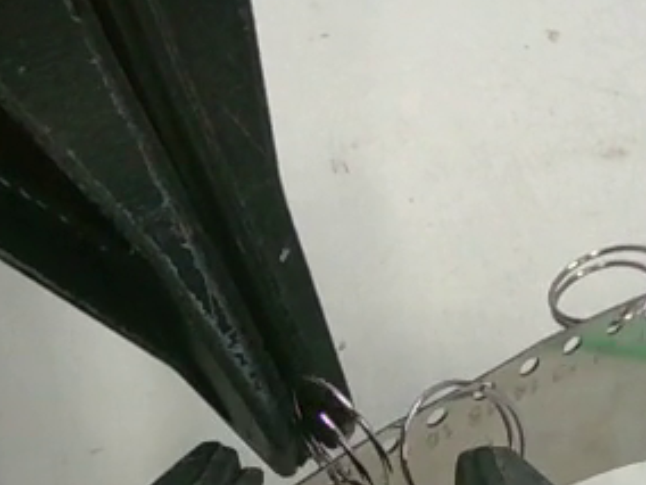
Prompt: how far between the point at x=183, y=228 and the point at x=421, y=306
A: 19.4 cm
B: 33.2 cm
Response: A

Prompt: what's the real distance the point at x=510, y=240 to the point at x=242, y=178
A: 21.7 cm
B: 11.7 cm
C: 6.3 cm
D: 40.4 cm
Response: A

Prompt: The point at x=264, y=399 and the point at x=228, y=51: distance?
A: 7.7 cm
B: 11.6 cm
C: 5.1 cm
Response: C

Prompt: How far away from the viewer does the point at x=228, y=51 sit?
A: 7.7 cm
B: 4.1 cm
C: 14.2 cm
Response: C

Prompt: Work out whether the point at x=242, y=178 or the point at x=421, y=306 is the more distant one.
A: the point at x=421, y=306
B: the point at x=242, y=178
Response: A

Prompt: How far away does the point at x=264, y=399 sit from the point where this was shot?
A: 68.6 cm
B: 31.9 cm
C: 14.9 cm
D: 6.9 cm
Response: C

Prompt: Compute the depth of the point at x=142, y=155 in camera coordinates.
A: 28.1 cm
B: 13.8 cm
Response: B

